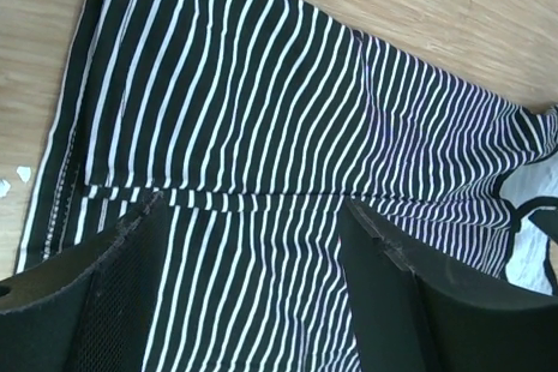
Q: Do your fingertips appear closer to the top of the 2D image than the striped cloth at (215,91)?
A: no
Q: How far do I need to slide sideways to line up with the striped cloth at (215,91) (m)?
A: left: 0.022 m
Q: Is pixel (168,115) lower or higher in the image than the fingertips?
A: higher
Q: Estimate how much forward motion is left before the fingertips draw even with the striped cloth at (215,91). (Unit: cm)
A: 9.5 cm
